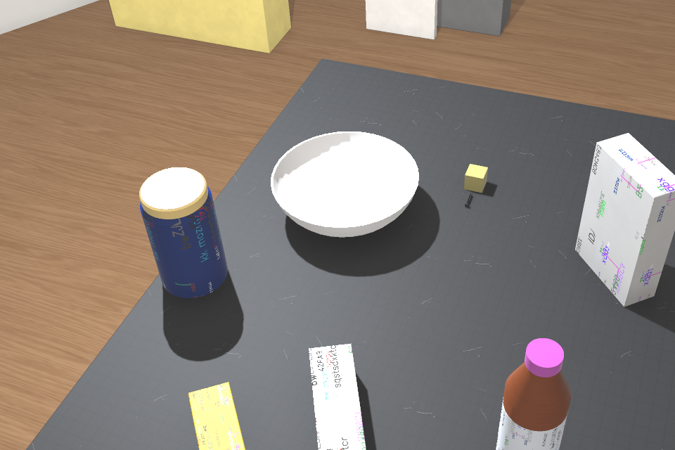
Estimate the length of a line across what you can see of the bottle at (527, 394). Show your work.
True span ≈ 5.4 cm
Opposite edges: (504, 391), (569, 400)
Apparent span = √((569 - 504)² + (400 - 391)²) = 66 px
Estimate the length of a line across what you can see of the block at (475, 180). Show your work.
True span ≈ 3.4 cm
Opposite edges: (473, 191), (478, 165)
Apparent span = √((478 - 473)² + (191 - 165)²) = 26 px
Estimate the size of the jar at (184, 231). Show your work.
True span ≈ 15.4 cm
Opposite edges: (166, 169), (203, 294)
Apparent span = √((203 - 166)² + (294 - 169)²) = 130 px
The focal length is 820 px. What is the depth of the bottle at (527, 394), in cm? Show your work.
Distance = focal length · true span / apparent span = 820 · 5.4 / 66 = 67.1 cm
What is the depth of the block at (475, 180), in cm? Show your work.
Distance = focal length · true span / apparent span = 820 · 3.4 / 26 = 107.2 cm
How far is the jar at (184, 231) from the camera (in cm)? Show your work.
Distance = focal length · true span / apparent span = 820 · 15.4 / 130 = 97.1 cm
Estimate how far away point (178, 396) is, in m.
0.871
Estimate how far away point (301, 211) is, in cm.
105.5
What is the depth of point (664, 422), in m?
0.816
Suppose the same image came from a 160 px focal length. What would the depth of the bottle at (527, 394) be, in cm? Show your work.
Distance = focal length · true span / apparent span = 160 · 5.4 / 66 = 13.1 cm
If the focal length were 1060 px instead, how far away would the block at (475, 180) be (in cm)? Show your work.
Distance = focal length · true span / apparent span = 1060 · 3.4 / 26 = 138.6 cm
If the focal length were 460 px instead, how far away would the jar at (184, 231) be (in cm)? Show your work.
Distance = focal length · true span / apparent span = 460 · 15.4 / 130 = 54.5 cm
